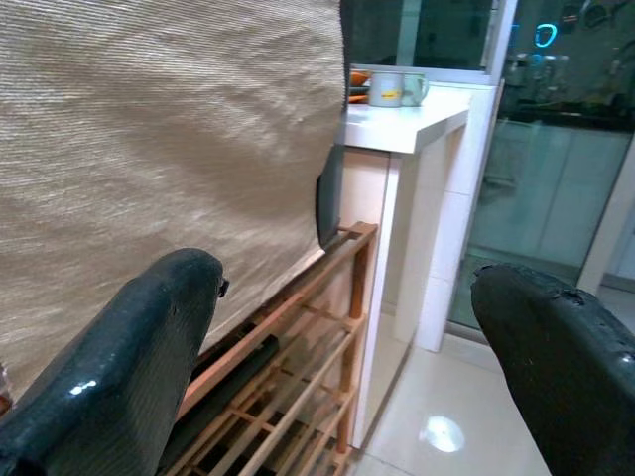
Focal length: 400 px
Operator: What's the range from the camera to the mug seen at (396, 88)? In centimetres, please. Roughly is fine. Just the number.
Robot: 93
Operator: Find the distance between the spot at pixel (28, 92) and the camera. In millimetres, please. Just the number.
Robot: 181
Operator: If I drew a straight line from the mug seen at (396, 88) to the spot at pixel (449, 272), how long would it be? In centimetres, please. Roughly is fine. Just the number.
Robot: 52
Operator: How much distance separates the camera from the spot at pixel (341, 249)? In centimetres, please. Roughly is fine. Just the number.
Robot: 58
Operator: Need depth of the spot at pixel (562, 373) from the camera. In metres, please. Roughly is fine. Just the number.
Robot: 0.07
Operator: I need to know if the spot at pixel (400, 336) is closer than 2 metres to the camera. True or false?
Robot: true
